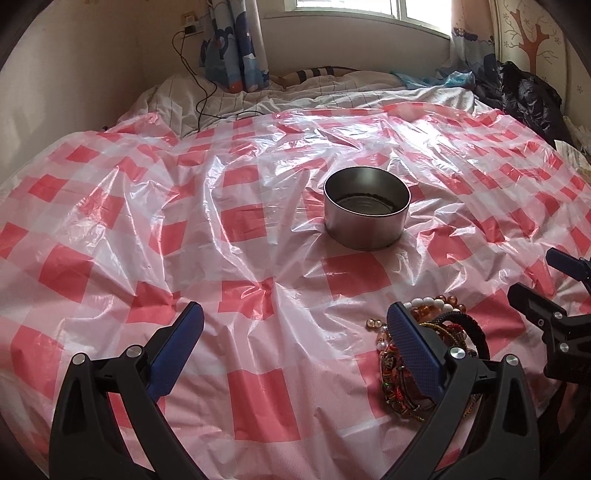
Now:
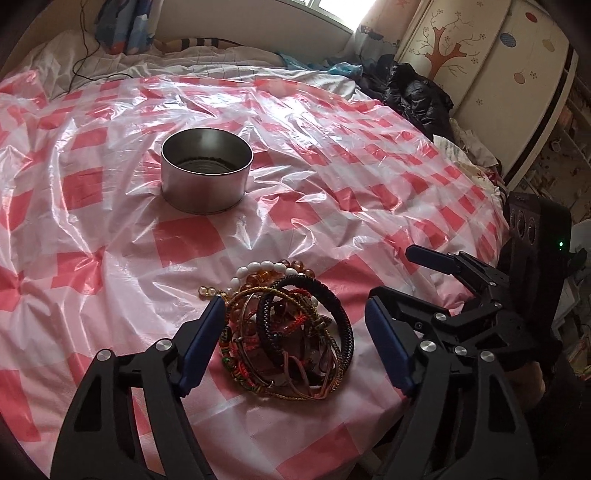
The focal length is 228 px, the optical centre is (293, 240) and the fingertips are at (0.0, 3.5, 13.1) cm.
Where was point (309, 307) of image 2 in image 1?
[462, 341]
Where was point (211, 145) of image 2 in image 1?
[367, 183]
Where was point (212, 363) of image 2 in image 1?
[371, 387]
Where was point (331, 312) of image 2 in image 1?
[476, 346]
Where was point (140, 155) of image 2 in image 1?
[299, 193]
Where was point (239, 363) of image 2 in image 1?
[396, 388]
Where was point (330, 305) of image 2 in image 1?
[476, 339]
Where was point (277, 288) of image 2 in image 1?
[438, 324]
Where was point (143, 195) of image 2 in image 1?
[309, 232]
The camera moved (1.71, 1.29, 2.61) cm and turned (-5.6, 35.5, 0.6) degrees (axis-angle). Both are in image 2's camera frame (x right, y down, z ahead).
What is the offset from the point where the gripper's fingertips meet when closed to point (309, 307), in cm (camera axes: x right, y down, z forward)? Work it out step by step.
Same point in image 1: (462, 341)
Lens distortion: too large to triangulate
Depth ≈ 13.9 cm
Right of the camera = (x − centre x) × depth ÷ focal length = (309 − 293) × 13.9 ÷ 228 = 1.0 cm
Down from the camera = (y − centre y) × depth ÷ focal length = (307 − 240) × 13.9 ÷ 228 = 4.1 cm
Offset = (right, down, depth) − fingertips = (1.0, 4.1, 13.9) − (0.0, 3.5, 13.1) = (1.0, 0.6, 0.8) cm
Would closing now pinch that exact spot? maybe
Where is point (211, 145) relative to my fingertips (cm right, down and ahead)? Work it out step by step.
Same point in image 1: (367, 183)
Lens distortion: too large to triangulate
Depth ≈ 24.3 cm
Right of the camera ≈ -9.9 cm
Down from the camera ≈ -11.3 cm
Offset = (right, down, depth) − fingertips = (-9.9, -11.3, 24.3) − (0.0, 3.5, 13.1) = (-9.9, -14.8, 11.2) cm
Would closing now pinch that exact spot? no
